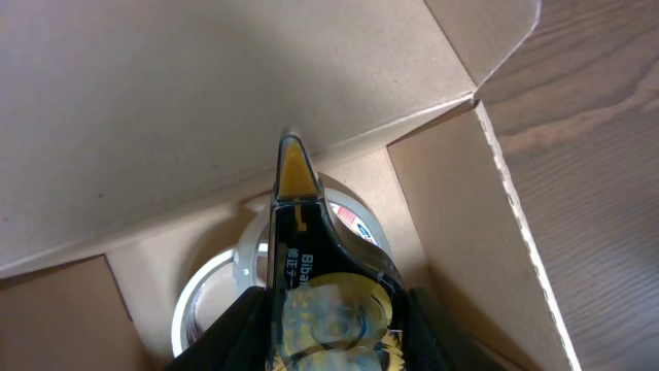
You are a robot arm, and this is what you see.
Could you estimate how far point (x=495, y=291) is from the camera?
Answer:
16.2cm.
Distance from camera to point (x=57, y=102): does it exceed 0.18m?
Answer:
No.
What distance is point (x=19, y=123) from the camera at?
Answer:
10.5cm.
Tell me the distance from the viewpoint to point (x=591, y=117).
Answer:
26.3cm.
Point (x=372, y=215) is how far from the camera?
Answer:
21.4cm.
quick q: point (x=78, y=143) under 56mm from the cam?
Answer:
No.
